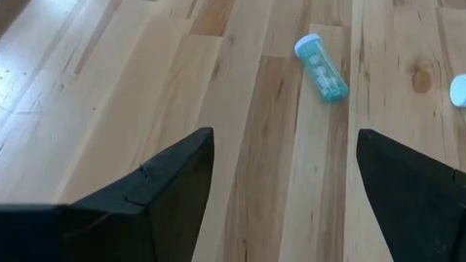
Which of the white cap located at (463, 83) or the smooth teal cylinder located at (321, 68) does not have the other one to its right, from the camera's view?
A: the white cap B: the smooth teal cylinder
A: the white cap

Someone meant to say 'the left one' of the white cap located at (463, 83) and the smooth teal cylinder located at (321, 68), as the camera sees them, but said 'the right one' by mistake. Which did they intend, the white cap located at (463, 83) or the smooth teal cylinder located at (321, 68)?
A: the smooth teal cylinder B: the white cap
A: the smooth teal cylinder

